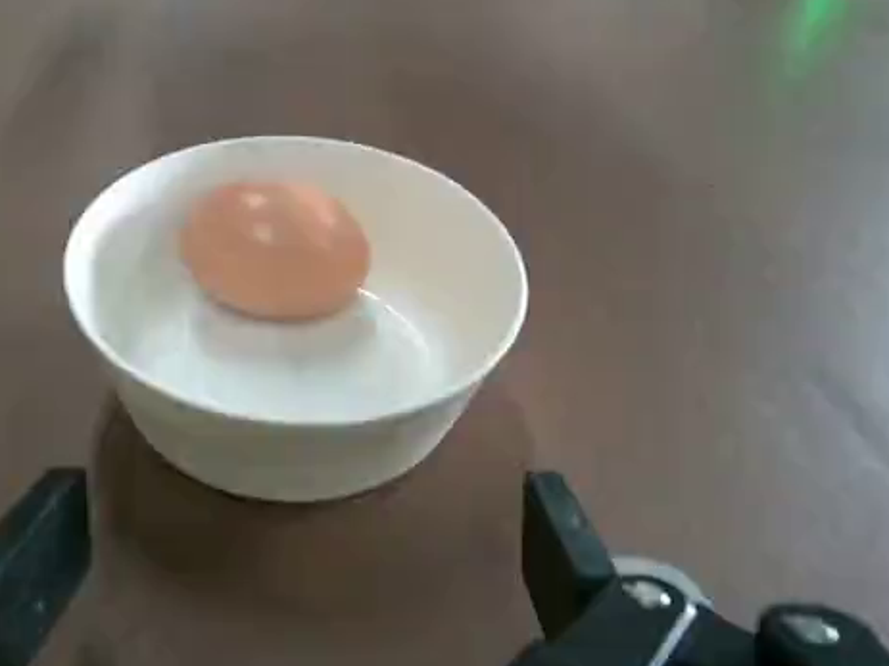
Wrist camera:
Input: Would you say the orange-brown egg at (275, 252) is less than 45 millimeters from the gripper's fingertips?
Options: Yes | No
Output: No
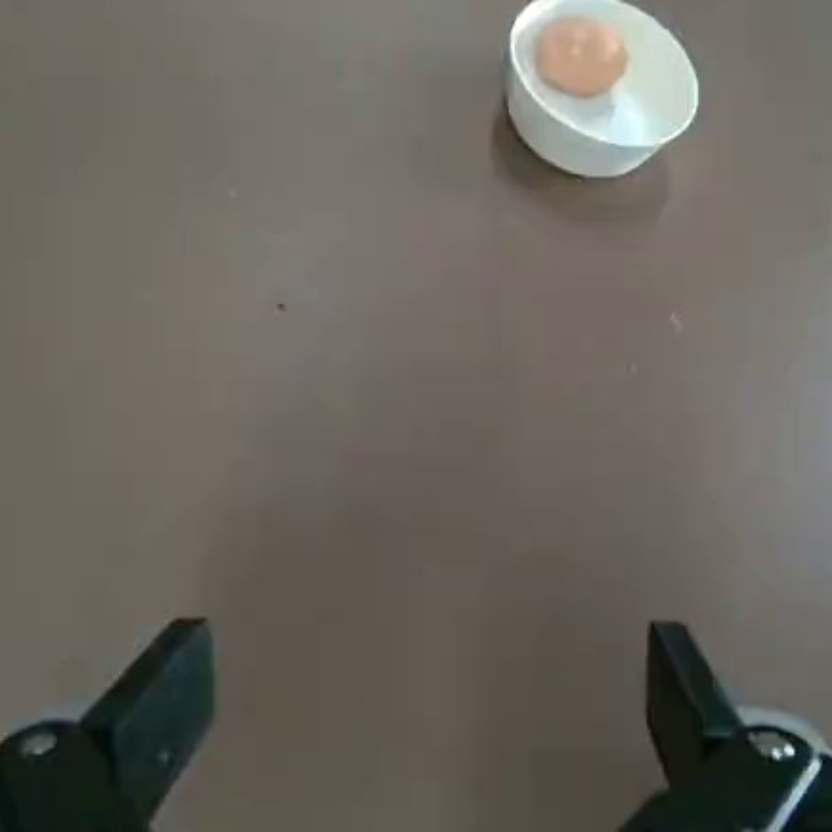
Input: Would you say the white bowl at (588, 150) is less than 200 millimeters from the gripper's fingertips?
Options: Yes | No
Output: No
